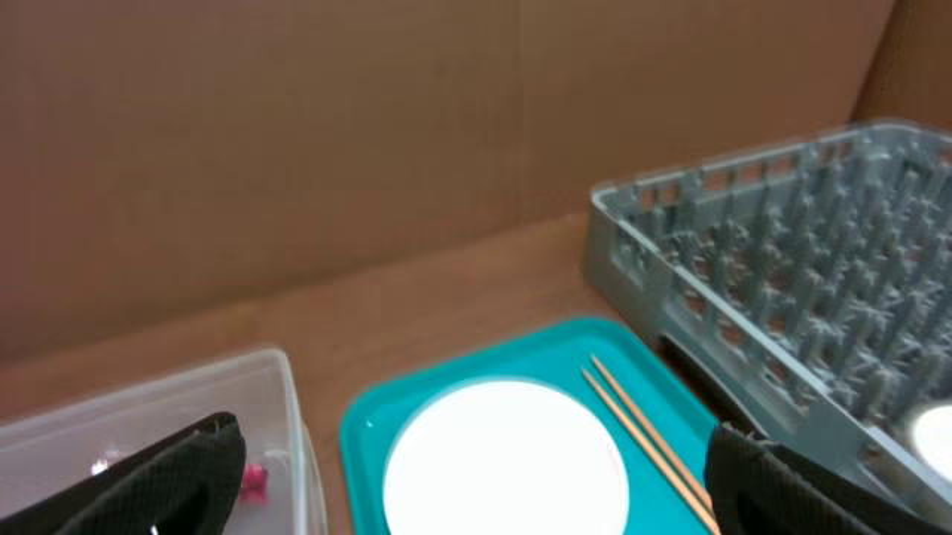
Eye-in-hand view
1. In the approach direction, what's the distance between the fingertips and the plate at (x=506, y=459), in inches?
8.7
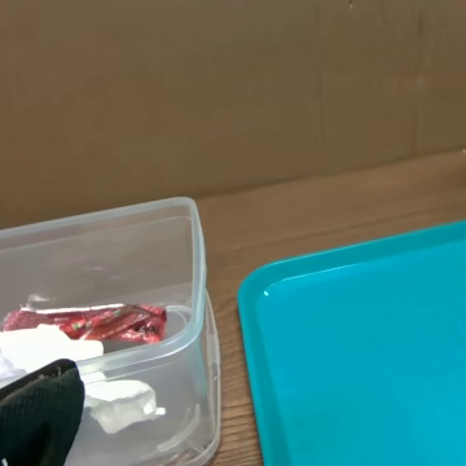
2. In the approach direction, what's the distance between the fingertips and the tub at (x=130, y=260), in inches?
9.6
